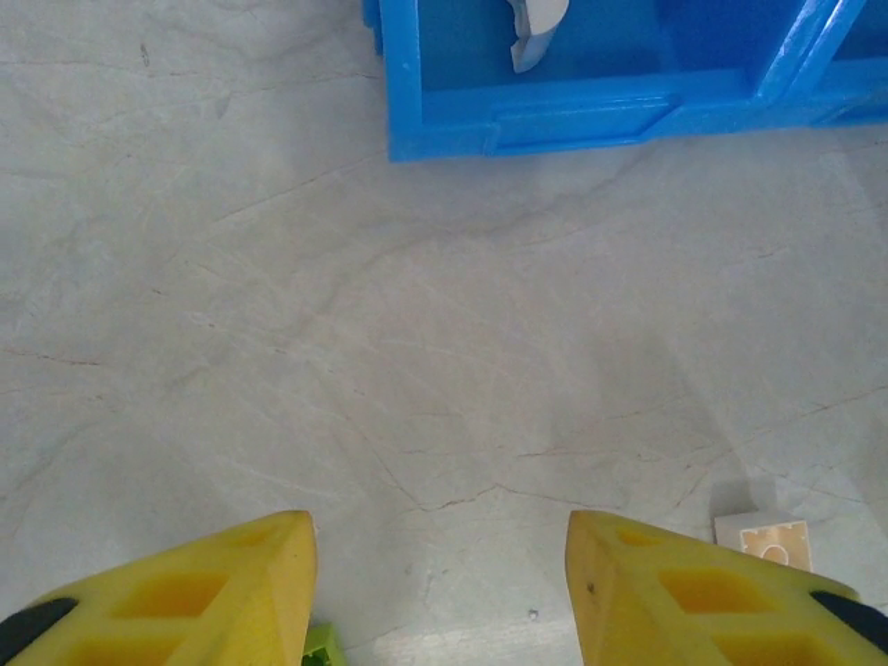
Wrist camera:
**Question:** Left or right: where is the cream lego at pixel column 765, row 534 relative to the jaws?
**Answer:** right

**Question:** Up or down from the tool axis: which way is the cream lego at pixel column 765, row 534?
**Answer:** down

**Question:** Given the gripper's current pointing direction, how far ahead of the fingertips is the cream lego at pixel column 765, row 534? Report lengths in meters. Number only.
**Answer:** 0.107

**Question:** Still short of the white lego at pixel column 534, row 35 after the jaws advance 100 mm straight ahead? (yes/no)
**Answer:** yes

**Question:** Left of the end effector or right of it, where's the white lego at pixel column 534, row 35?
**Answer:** right

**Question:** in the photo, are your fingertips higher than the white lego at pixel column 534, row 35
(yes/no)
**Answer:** no

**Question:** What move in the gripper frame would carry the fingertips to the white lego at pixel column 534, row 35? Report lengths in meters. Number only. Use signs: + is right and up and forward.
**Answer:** 0.041, 0.086, 0.190

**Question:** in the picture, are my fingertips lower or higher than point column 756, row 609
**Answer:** higher

